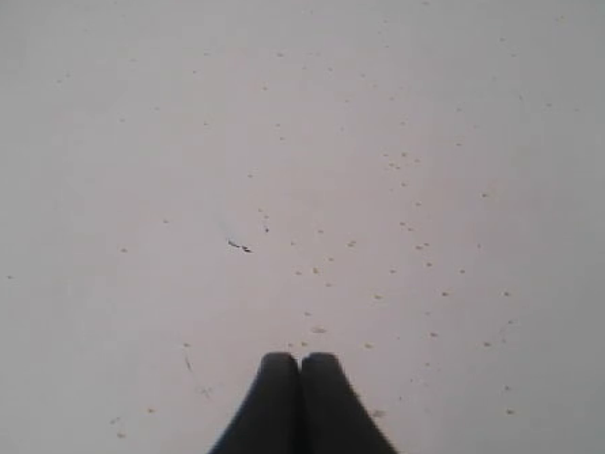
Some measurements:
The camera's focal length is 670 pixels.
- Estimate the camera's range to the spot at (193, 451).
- Roughly 25.2 cm.
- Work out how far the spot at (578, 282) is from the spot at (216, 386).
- Roughly 16.3 cm.
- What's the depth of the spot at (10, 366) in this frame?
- It's roughly 28.5 cm from the lens.
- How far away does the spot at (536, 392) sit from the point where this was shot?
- 26.0 cm, roughly.
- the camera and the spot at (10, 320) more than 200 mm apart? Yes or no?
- yes
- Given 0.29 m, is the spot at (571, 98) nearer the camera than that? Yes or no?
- no
